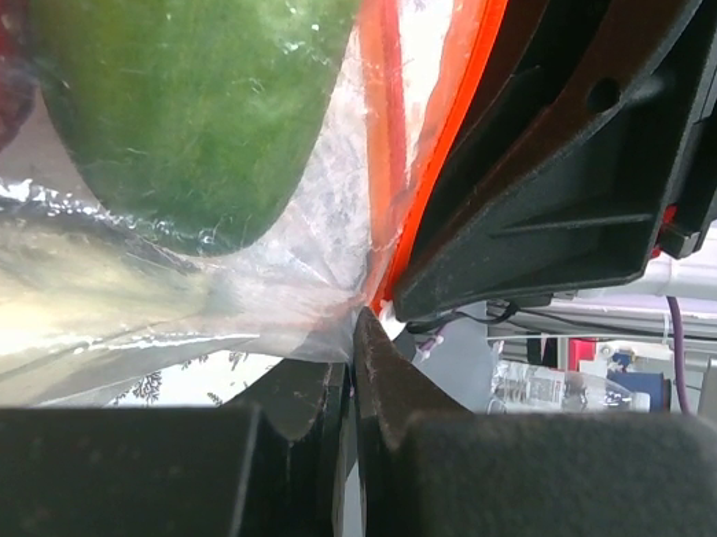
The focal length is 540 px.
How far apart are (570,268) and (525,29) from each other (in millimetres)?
75

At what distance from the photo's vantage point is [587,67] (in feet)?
0.45

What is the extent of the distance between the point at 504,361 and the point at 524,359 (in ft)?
0.37

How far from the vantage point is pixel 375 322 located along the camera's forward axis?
0.12 m

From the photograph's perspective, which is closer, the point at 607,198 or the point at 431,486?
the point at 431,486

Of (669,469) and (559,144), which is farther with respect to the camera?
(559,144)

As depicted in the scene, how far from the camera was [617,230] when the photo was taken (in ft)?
0.55

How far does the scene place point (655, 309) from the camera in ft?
2.45

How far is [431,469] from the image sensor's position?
0.104 feet

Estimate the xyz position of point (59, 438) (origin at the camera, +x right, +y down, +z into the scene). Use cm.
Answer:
(-1.8, 1.0, 3.2)

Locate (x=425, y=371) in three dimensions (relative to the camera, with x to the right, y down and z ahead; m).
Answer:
(0.068, 0.105, 0.557)

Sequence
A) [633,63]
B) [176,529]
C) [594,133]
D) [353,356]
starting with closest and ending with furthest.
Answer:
1. [176,529]
2. [353,356]
3. [633,63]
4. [594,133]

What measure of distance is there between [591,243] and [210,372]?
0.587 feet

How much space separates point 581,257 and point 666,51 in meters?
0.07

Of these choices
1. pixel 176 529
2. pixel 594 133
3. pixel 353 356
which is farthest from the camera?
pixel 594 133

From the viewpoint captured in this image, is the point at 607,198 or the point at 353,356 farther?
the point at 607,198

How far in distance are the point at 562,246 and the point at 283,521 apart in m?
0.15

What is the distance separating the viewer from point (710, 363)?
73.5cm

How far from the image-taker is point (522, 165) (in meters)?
0.15

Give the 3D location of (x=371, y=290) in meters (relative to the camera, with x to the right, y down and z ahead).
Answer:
(0.004, 0.006, 0.151)

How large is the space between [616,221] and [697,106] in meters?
0.04

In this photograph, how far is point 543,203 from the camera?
15.8 cm

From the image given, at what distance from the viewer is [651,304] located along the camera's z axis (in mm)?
752
